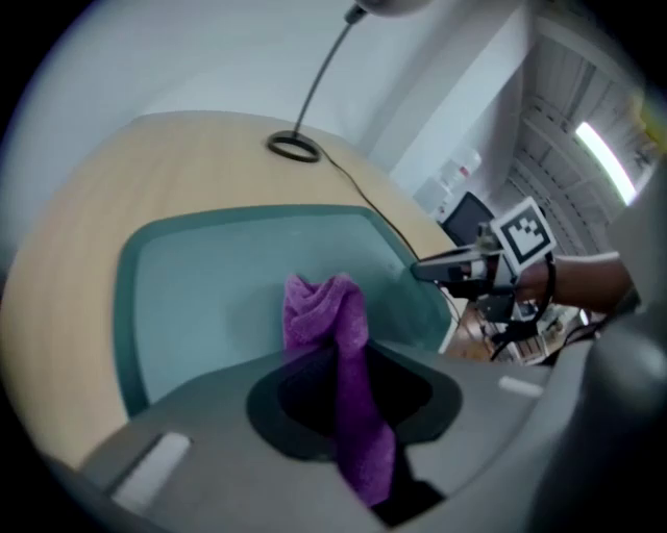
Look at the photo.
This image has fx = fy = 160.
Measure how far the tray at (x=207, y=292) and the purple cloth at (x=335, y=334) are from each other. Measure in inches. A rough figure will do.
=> Roughly 4 inches
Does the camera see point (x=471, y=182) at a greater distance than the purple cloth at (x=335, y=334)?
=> Yes
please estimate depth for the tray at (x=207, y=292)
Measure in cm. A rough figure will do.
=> Roughly 10 centimeters
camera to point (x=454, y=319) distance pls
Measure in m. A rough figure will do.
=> Roughly 0.23 meters
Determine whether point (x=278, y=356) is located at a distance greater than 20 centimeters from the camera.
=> No
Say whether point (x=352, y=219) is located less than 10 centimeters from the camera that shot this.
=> No
